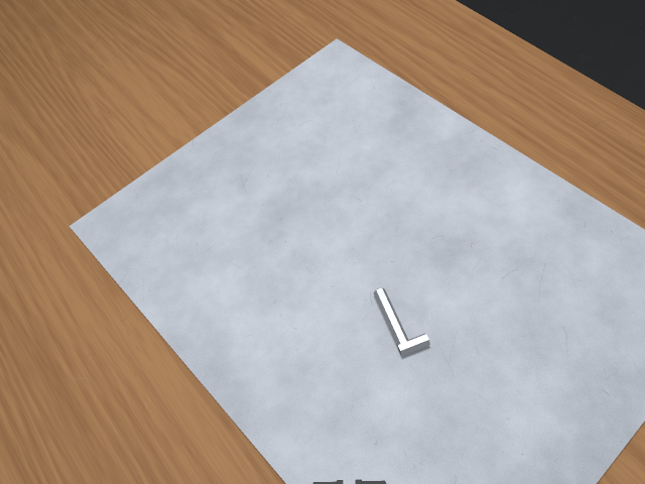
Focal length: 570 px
distance camera the hex key at <397, 327>
Answer:
16.6 inches.
Checking: how far is the surface at <89, 231> from my camera right now?
Answer:
20.3 inches.
Which of the surface at <342, 207> and the surface at <601, 284> is the camera farther from?
Answer:
The surface at <342, 207>.
What depth would a depth sensor at the camera report for the surface at <229, 309>?
Answer:
18.0 inches.
